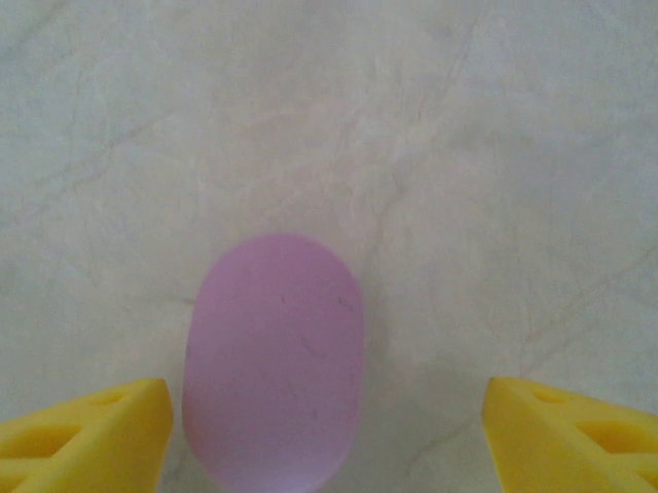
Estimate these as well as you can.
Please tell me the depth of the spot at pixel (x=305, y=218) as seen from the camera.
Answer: 12.0 cm
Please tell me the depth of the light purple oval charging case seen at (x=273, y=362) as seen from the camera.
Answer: 8.9 cm
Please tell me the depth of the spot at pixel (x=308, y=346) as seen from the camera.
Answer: 8.9 cm
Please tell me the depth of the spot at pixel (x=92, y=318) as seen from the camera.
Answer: 11.7 cm
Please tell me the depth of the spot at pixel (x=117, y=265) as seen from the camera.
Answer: 11.9 cm
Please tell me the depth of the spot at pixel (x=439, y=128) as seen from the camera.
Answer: 12.4 cm
